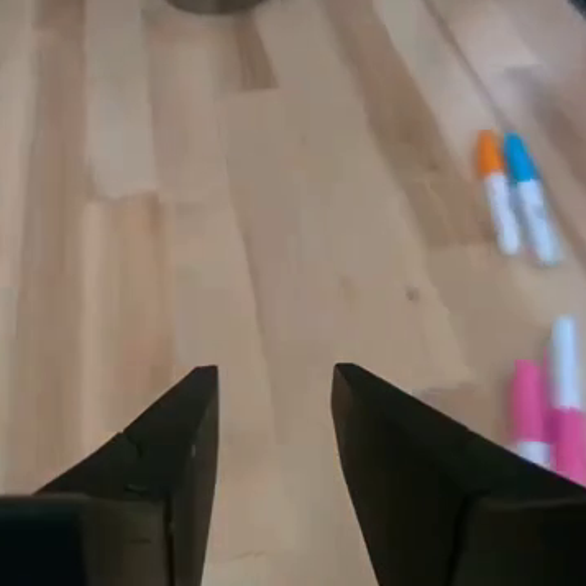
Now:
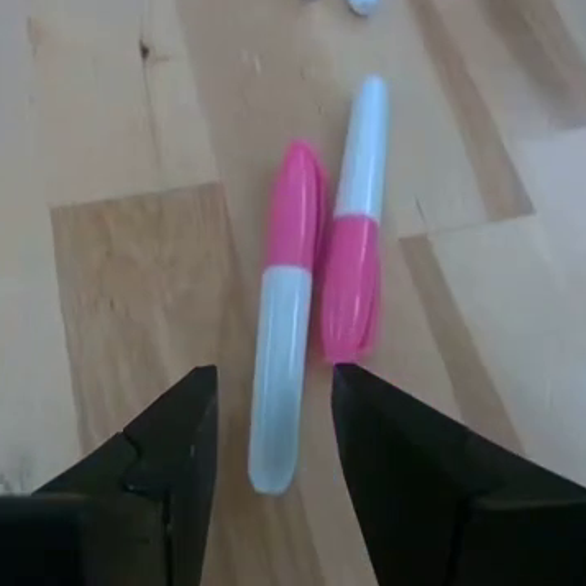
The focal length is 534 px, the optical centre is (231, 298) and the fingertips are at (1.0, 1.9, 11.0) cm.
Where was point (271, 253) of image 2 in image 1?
[522, 433]
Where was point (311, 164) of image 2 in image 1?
[534, 373]
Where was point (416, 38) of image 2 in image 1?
out of view
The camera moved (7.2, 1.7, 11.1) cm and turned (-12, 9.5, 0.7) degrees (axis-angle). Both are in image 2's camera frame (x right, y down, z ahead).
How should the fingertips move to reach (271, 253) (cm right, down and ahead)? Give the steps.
Same point in image 1: (522, 433)
Lens distortion: small
Without the rotation = (522, 433) rotated by (12, -9.5, -0.7) degrees = (410, 310)
Shift in x = 410 - 271 = 139 px
Pixels from centre = 410 - 231 = 179 px
Depth = (focal length * move right - pixels from centre * move ahead) / shift = (534 * 7.2 - 179 * 11.1) / 139 = (3844.8 - 1986.9) / 139 = 1857.9 / 139 = 13.4 cm
Right of the camera = (x - centre x) * depth / focal length = (271 - 231) * 13.4 / 534 = 1.0 cm
Down from the camera = (y - centre y) * depth / focal length = (253 - 298) * 13.4 / 534 = -1.1 cm
From the fingertips = (right, down, depth) - fingertips = (1.0, -1.1, 13.4) - (1.0, 1.9, 11.0) = (0.0, -3.0, 2.4) cm
Would closing now pinch that exact spot? no
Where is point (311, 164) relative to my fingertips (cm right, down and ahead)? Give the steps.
Same point in image 1: (534, 373)
Lens distortion: small
Without the rotation = (534, 373) rotated by (12, -9.5, -0.7) degrees = (425, 256)
Shift in x = 425 - 311 = 114 px
Pixels from centre = 425 - 231 = 194 px
Depth = (focal length * move right - pixels from centre * move ahead) / shift = (534 * 7.2 - 194 * 11.1) / 114 = (3844.8 - 2153.4) / 114 = 1691.4 / 114 = 14.8 cm
Right of the camera = (x - centre x) * depth / focal length = (311 - 231) * 14.8 / 534 = 2.2 cm
Down from the camera = (y - centre y) * depth / focal length = (164 - 298) * 14.8 / 534 = -3.7 cm
From the fingertips = (right, down, depth) - fingertips = (2.2, -3.7, 14.8) - (1.0, 1.9, 11.0) = (1.2, -5.6, 3.8) cm
Would closing now pinch that exact spot? no
